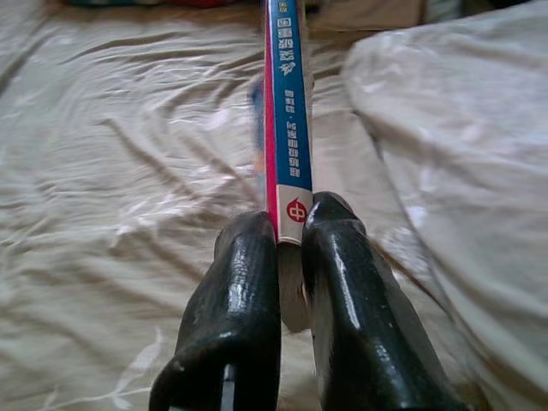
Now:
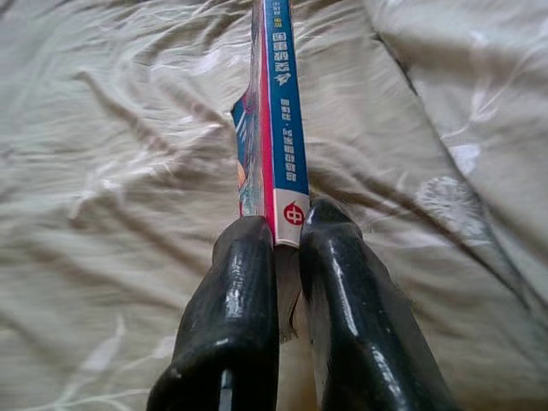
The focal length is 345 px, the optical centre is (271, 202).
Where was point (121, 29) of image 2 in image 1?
[140, 82]
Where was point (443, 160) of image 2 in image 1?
[401, 215]
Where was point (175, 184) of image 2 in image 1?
[199, 224]
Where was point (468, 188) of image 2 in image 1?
[418, 238]
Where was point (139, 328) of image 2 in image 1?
[175, 336]
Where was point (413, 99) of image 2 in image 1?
[381, 166]
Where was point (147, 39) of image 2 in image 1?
[165, 94]
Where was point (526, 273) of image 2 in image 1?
[451, 299]
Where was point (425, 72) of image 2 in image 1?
[390, 146]
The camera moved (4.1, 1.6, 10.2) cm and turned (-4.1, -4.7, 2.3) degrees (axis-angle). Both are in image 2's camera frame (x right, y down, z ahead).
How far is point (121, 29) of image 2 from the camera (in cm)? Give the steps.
In image 1: (140, 82)
Lens distortion: small
Without the rotation = (140, 82) rotated by (4.1, 4.7, -2.3) degrees = (163, 62)
Parallax in x = 163 - 121 = 42 px
Pixels from centre = 163 - 271 = -108 px
Depth = (focal length * move right - pixels from centre * move ahead) / parallax = (345 * 4.1 - (-108) * 10.2) / 42 = (1414.5 - (-1101.6)) / 42 = 2516.1 / 42 = 59.9 cm
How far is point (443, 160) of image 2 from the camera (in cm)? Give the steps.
In image 1: (401, 215)
Lens distortion: small
Without the rotation = (401, 215) rotated by (4.1, 4.7, -2.3) degrees = (434, 184)
Parallax in y = 184 - 160 = 24 px
Pixels from centre = 184 - 202 = -18 px
Depth = (focal length * move down - pixels from centre * move ahead) / parallax = (345 * 1.6 - (-18) * 10.2) / 24 = (552 - (-183.6)) / 24 = 735.6 / 24 = 30.7 cm
